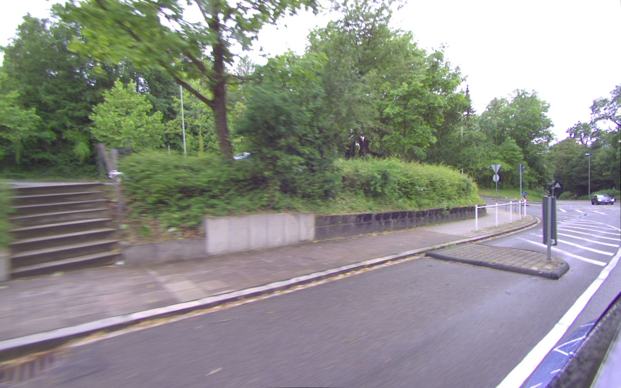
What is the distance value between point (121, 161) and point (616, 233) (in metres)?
15.9

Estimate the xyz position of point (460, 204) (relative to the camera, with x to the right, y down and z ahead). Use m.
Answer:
(7.11, 0.63, 14.84)

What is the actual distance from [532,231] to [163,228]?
1267 cm

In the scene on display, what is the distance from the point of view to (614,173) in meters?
74.4

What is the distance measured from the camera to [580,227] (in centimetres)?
1358

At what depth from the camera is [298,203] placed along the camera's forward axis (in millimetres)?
8911

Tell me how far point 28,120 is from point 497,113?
60.0 m

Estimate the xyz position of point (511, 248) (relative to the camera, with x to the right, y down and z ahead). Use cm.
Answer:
(493, 135, 772)

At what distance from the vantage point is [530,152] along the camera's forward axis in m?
49.4

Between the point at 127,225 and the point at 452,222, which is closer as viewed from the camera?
the point at 127,225

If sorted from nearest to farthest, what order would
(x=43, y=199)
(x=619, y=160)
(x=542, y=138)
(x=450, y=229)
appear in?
1. (x=43, y=199)
2. (x=450, y=229)
3. (x=542, y=138)
4. (x=619, y=160)

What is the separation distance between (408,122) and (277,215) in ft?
33.5

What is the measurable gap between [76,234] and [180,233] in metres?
1.73

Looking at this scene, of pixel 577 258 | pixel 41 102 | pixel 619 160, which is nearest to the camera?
pixel 577 258

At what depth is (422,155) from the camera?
23043mm

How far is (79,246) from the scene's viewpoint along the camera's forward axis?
18.2 feet

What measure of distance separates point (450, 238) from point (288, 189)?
16.1 feet

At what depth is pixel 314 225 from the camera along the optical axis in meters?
8.54

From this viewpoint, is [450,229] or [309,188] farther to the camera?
[450,229]

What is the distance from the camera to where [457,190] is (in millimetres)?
15882

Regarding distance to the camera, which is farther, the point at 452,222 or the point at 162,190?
the point at 452,222

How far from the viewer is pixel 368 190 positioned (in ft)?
38.1

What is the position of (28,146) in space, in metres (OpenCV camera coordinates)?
(-32.38, -4.92, 37.46)
